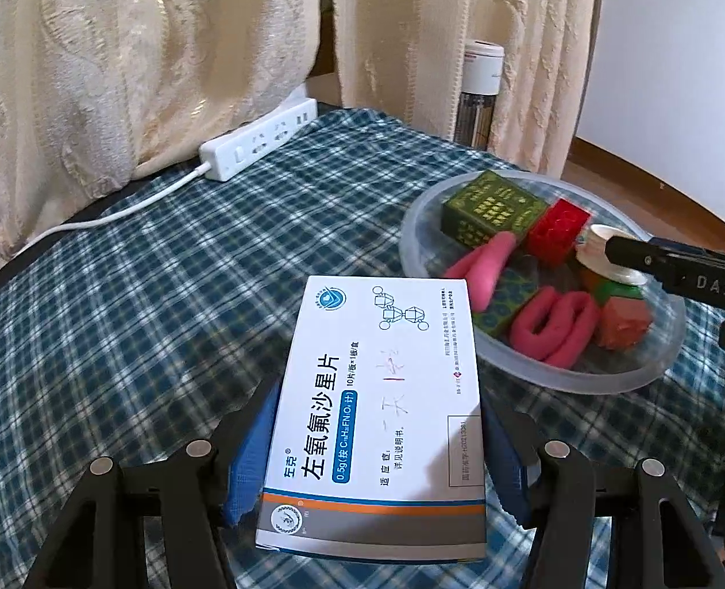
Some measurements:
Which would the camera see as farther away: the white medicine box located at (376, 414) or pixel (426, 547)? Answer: That would be the white medicine box located at (376, 414).
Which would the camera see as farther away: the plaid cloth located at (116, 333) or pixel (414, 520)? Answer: That would be the plaid cloth located at (116, 333).
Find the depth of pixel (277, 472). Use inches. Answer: About 3.5 inches.
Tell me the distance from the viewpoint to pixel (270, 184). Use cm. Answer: 34.6 centimetres.
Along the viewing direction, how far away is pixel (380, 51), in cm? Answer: Pixel (380, 51) sits about 48.4 centimetres away.
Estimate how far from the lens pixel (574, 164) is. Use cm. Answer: Roughly 201.8 centimetres from the viewpoint.
